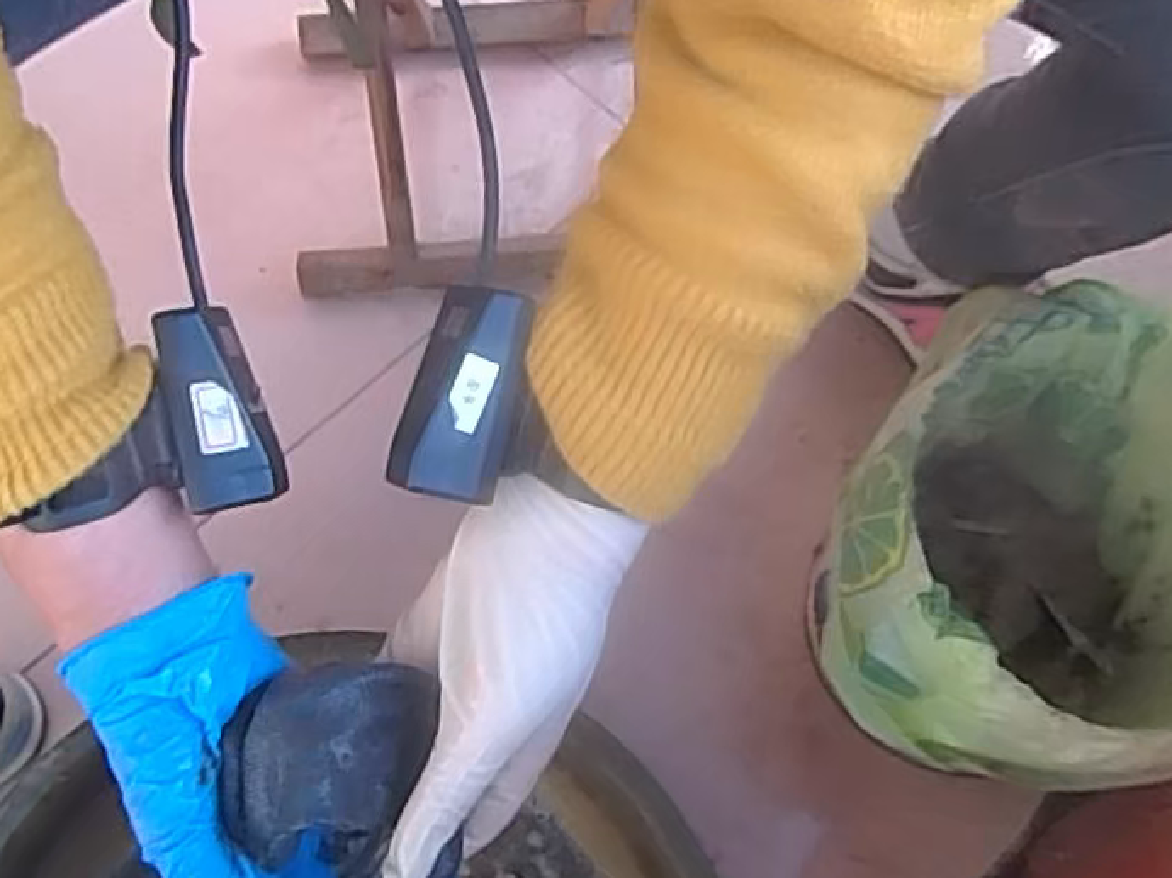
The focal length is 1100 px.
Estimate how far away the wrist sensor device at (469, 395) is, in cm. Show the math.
Edges: (500, 288), (435, 499)
Physical size ≈ 7.1 cm
Apparent size = √((500 − 435)² + (499 − 288)²) = 221 px
Distance = focal length × physical size ÷ apparent size = 1100 × 7.1 ÷ 221 = 35.3 cm
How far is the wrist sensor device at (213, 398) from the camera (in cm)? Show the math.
Edges: (190, 305), (241, 509)
Physical size ≈ 7.2 cm
Apparent size = √((241 − 190)² + (509 − 305)²) = 210 px
Distance = focal length × physical size ÷ apparent size = 1100 × 7.2 ÷ 210 = 37.7 cm
